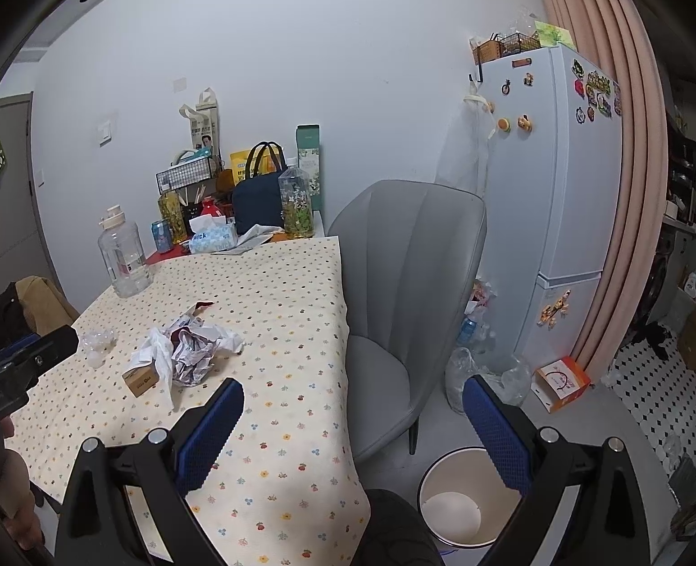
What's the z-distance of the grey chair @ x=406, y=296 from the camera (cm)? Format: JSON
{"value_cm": 68.5}
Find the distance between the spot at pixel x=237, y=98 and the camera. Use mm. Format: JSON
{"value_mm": 898}
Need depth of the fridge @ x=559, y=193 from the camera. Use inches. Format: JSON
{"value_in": 26.2}
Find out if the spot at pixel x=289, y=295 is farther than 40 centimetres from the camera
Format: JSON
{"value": true}
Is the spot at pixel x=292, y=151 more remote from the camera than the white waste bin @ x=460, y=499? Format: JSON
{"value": true}
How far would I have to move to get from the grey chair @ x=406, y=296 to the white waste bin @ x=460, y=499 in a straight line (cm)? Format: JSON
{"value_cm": 58.9}
